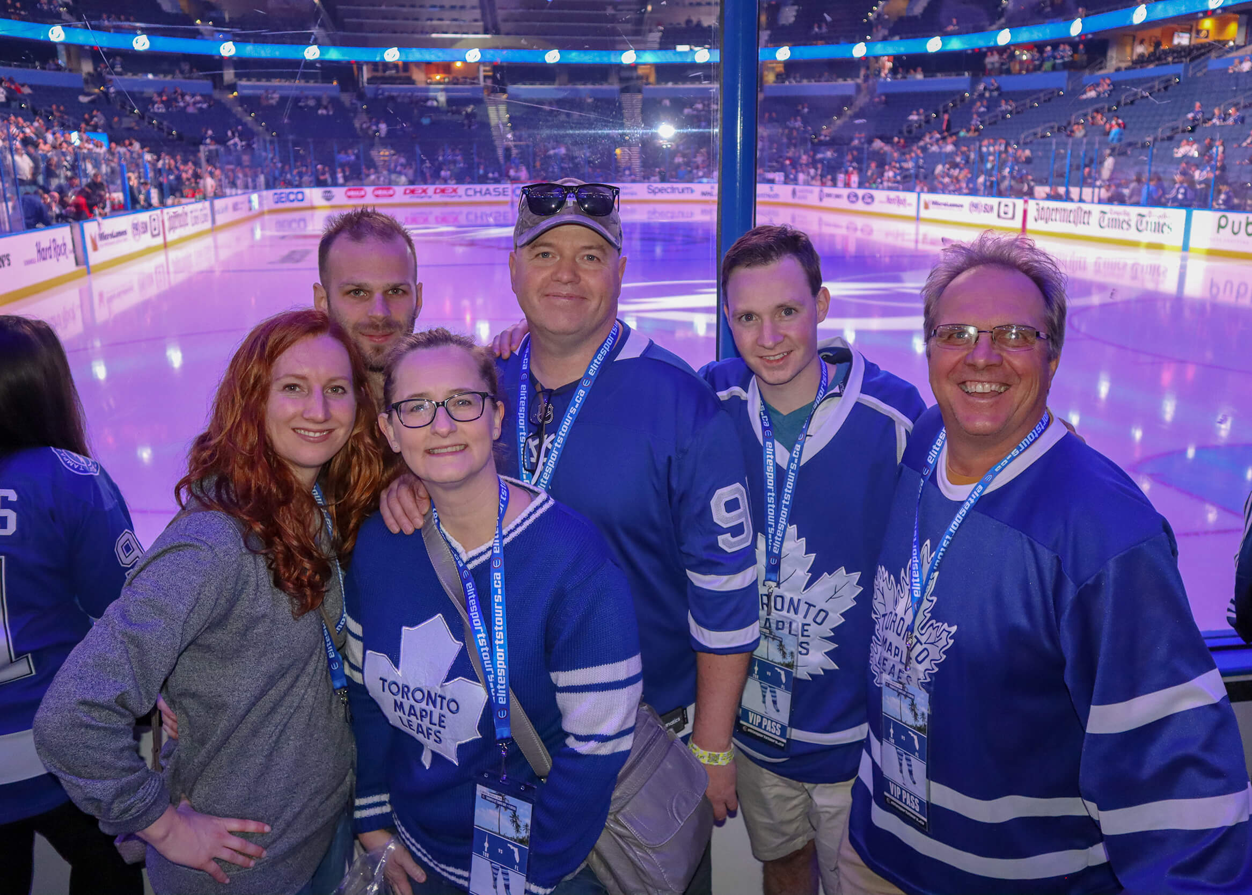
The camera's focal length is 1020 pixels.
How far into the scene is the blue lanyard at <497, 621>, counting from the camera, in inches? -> Estimated at 49.5 inches.
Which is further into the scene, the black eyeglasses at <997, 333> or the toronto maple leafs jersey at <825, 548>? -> The toronto maple leafs jersey is the farther one.
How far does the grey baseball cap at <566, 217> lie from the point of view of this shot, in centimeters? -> Depth: 153.7 centimeters.
